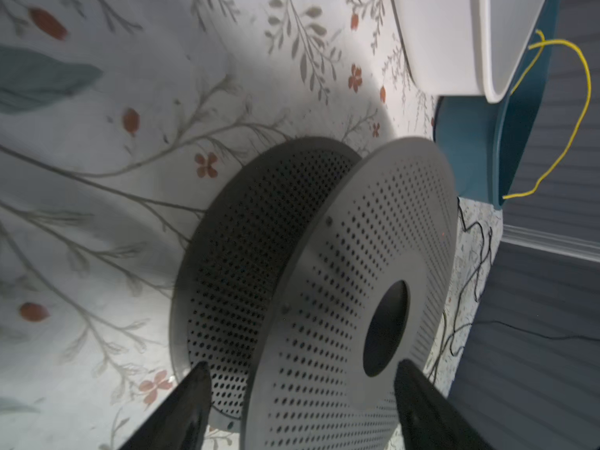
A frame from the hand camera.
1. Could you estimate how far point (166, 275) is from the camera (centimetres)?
Around 12.2 cm.
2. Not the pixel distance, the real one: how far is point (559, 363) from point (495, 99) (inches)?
Around 32.1 in.
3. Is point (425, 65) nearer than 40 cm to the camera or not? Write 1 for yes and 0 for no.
1
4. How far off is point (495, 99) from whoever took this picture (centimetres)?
Around 20.7 cm.
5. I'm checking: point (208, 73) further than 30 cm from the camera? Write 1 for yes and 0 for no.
0
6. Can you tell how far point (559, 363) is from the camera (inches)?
Around 26.4 in.
